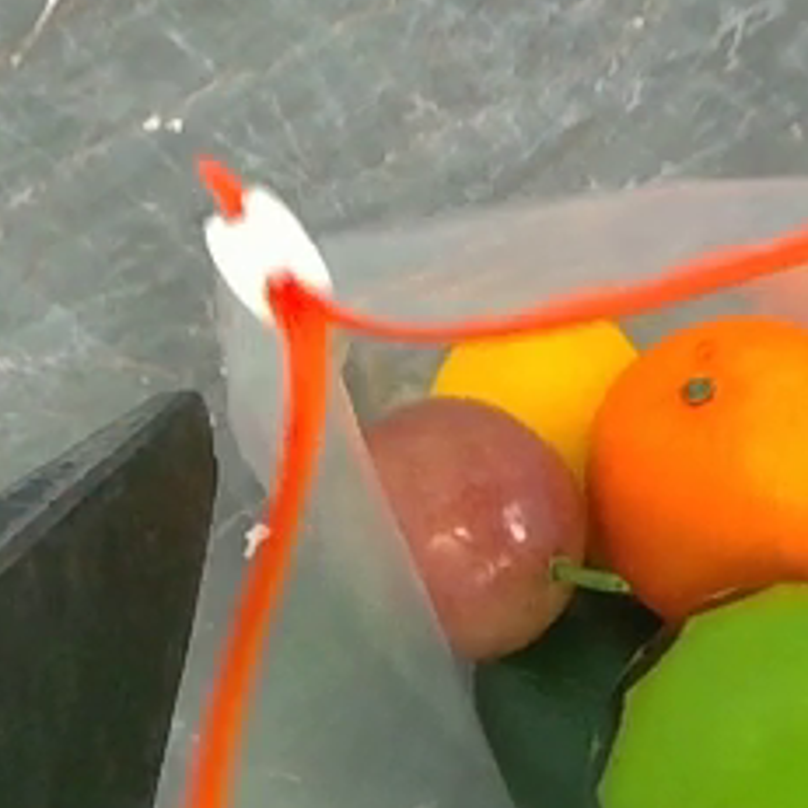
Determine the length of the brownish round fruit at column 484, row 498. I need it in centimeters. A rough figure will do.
6 cm
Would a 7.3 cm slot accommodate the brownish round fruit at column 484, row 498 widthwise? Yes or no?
yes
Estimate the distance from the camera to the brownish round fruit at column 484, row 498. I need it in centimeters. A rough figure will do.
30 cm
